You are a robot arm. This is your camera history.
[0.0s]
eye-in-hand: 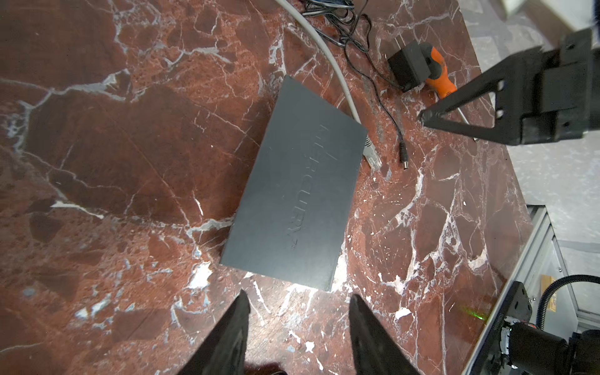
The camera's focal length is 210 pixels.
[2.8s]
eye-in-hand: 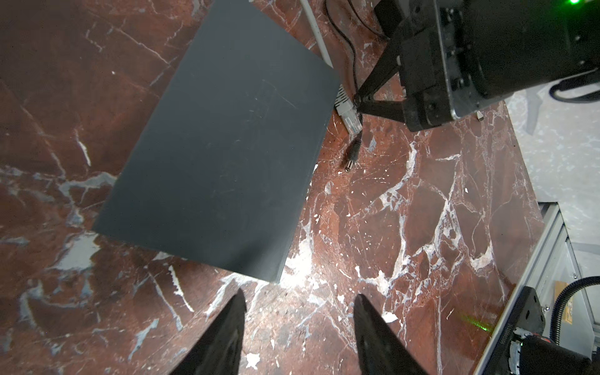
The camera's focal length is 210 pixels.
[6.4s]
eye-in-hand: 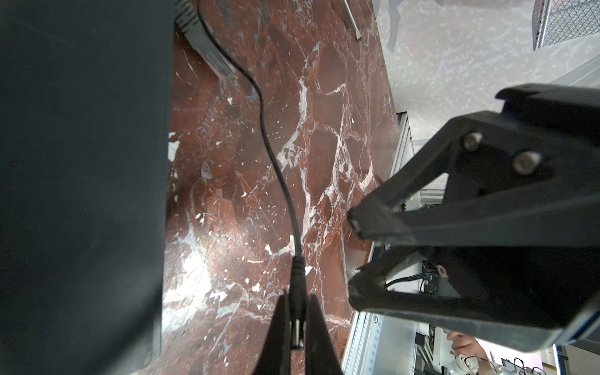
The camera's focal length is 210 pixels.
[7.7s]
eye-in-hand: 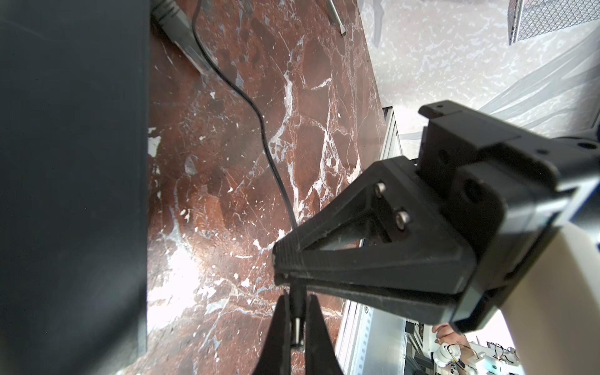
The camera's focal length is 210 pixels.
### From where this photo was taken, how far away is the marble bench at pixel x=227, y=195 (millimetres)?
About 151 millimeters

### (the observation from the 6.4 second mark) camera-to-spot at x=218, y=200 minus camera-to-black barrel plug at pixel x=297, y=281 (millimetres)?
About 44 millimeters

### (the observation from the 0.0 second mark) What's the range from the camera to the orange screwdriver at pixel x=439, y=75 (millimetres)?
About 296 millimeters

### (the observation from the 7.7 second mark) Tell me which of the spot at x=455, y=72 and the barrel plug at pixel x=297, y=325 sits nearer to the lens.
The barrel plug at pixel x=297, y=325

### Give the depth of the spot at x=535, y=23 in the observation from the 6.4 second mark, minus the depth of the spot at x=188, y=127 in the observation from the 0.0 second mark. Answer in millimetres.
118 millimeters

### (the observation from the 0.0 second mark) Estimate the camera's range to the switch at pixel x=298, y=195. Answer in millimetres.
About 186 millimeters

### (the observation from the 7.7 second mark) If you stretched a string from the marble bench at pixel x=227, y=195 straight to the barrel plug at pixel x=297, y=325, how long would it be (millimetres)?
About 96 millimeters

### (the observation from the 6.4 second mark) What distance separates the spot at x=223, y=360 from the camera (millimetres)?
About 142 millimeters

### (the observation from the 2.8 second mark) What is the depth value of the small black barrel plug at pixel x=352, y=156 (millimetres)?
About 205 millimeters

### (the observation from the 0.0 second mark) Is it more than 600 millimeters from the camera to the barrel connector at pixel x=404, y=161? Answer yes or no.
No

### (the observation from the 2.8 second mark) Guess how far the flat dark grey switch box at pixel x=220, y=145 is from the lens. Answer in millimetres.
About 129 millimeters

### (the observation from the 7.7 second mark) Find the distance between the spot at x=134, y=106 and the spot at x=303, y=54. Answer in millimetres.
About 191 millimeters

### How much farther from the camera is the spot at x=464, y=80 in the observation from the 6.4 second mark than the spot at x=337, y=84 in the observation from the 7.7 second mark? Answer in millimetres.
147 millimeters

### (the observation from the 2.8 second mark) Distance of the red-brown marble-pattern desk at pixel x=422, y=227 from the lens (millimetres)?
About 243 millimeters

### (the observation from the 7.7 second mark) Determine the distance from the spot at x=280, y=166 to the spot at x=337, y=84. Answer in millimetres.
About 167 millimeters

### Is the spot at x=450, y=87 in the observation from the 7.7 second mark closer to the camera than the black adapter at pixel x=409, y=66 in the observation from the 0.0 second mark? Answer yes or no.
No

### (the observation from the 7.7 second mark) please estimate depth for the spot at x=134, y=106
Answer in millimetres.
About 86 millimeters

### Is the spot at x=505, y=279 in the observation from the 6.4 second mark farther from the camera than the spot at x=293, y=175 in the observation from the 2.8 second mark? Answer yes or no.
No

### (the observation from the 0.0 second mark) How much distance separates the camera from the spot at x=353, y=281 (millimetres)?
About 235 millimeters

